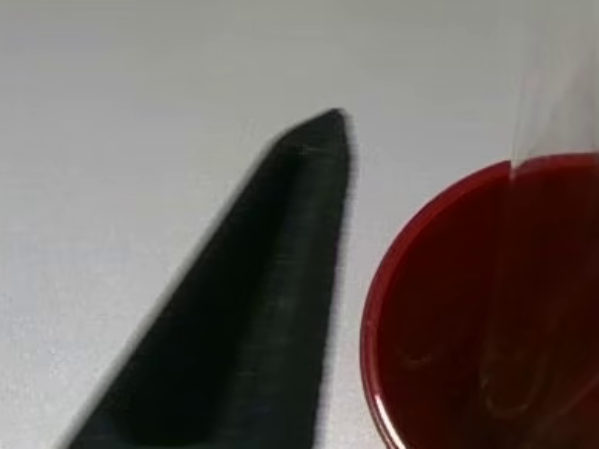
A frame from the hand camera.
(1) i need the depth for the point at [417, 139]
(A) 17.1cm
(B) 34.2cm
Solution: B
(2) Is it the point at [371, 232] or the point at [505, 318] that's closer to the camera?
(A) the point at [505, 318]
(B) the point at [371, 232]
Solution: A
(3) Straight-line distance, the point at [505, 318] to the point at [28, 114]?
(A) 21.6cm
(B) 36.1cm
Solution: A
(4) The point at [28, 114] — depth?
(A) 72.2cm
(B) 38.6cm
Solution: B
(5) When you look at this photo, can you tell me which of the two, the point at [426, 82] or the point at [446, 195], is positioned farther away from the camera that took it?
(A) the point at [446, 195]
(B) the point at [426, 82]
Solution: B
(6) The point at [76, 346] — depth?
(A) 50.1cm
(B) 21.8cm
(C) 33.1cm
(D) 14.4cm
Solution: C
(7) How far do you reckon the point at [76, 346] is from the point at [417, 139]?
(A) 12.6cm
(B) 8.3cm
(C) 19.2cm
(D) 5.5cm
Solution: A
(8) Estimate the true distance between the point at [371, 232] and the point at [426, 82].
(A) 6.3cm
(B) 11.2cm
Solution: A
